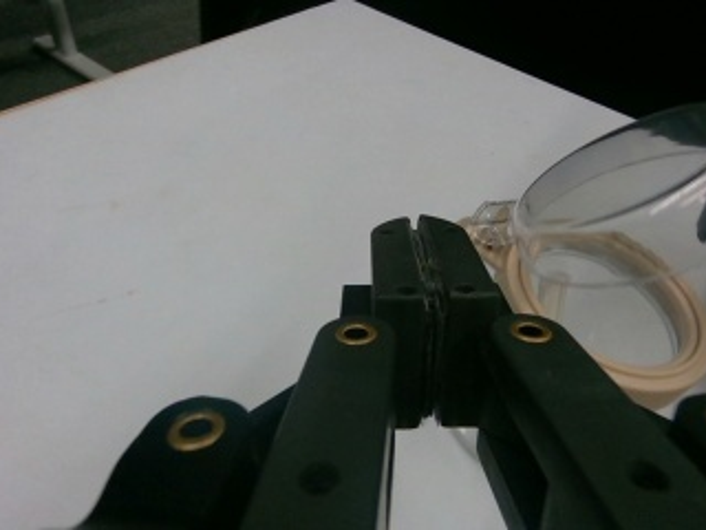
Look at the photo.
larger camera distance pixel [561, 332] or pixel [415, 62] ... pixel [415, 62]
pixel [464, 400] observed depth ... 8.7cm
lens-to-pixel [493, 113] distance ... 45.3cm
which nearer pixel [464, 500] vs pixel [512, 171] ... pixel [464, 500]
pixel [464, 400] → pixel [493, 113] length ... 42.0cm
pixel [221, 151] observed depth ... 34.9cm
spatial distance pixel [561, 332] to pixel [464, 500] ... 16.4cm
pixel [221, 151] → pixel [512, 171] length ... 23.1cm
